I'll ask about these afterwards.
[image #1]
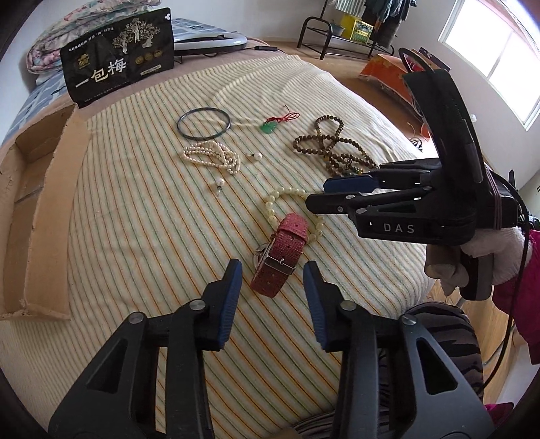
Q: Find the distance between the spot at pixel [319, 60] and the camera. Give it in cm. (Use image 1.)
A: 141.1cm
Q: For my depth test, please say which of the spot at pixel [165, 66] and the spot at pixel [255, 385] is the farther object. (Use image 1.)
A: The spot at pixel [165, 66]
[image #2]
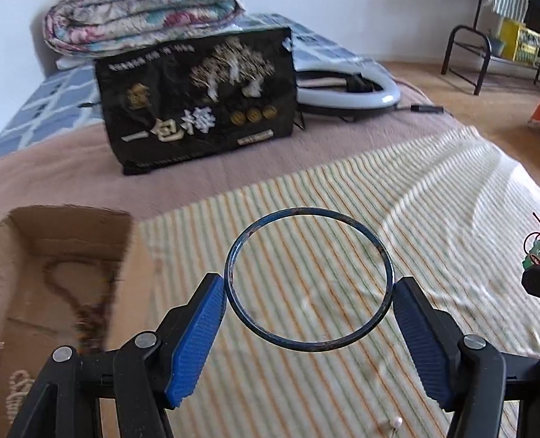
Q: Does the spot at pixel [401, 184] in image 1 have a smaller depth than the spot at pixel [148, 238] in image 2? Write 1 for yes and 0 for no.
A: 1
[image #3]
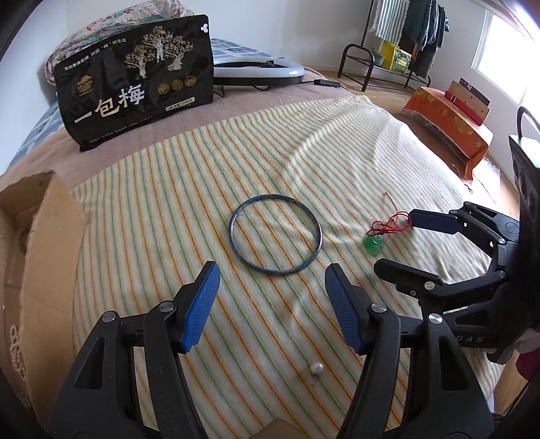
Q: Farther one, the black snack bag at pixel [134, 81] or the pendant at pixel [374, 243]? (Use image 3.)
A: The black snack bag
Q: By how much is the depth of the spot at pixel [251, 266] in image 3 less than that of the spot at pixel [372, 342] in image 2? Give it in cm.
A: 6.7cm
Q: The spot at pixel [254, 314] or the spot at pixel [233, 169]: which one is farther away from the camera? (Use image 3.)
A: The spot at pixel [233, 169]
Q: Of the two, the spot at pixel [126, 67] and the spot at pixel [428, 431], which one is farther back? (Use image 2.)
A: The spot at pixel [126, 67]
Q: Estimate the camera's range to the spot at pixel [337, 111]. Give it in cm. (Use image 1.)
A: 32.1cm
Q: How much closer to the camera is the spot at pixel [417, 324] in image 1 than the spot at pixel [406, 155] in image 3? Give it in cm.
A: 19.5cm
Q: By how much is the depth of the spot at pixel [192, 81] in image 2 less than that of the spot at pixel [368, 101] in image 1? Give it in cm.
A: 81.7cm
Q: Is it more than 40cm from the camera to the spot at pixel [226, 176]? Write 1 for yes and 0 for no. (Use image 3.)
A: 0
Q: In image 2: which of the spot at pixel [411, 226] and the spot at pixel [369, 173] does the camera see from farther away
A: The spot at pixel [369, 173]
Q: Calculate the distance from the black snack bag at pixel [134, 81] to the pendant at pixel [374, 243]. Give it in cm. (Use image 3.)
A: 34.0cm
